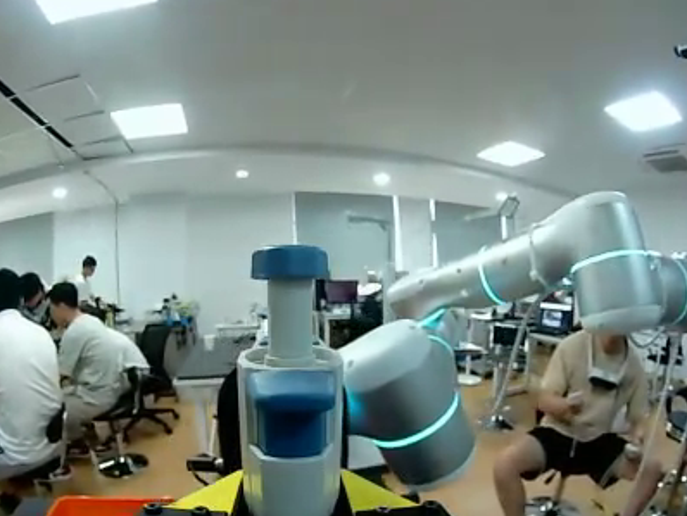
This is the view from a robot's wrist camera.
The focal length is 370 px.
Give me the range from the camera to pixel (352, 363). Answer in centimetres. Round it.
33 centimetres.
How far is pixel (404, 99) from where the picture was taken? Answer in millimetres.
2824 millimetres.
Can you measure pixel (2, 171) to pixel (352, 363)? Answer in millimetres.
4370 millimetres.
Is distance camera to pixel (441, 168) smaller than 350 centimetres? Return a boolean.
False
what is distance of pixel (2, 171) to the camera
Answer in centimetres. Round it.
259 centimetres.
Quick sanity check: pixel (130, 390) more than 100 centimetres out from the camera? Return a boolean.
True
